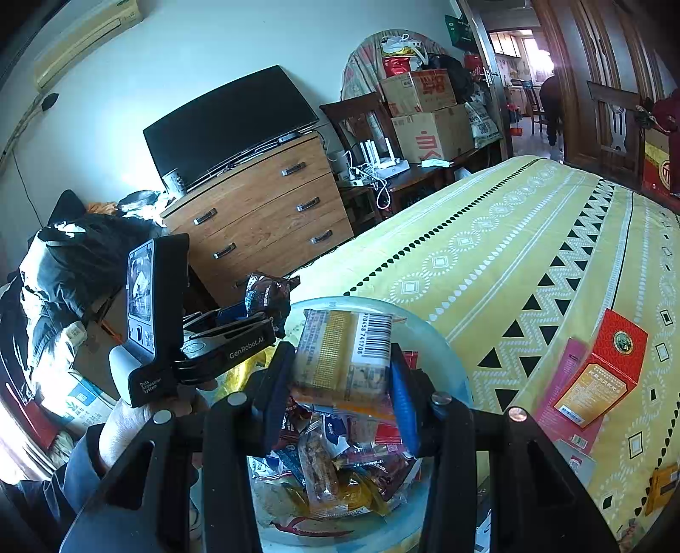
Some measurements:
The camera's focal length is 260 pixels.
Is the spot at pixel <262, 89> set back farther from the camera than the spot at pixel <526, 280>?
yes
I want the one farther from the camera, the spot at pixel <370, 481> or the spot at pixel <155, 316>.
the spot at pixel <370, 481>
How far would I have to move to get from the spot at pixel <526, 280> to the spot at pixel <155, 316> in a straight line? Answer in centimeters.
55.5 cm
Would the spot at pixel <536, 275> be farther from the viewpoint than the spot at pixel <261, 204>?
no
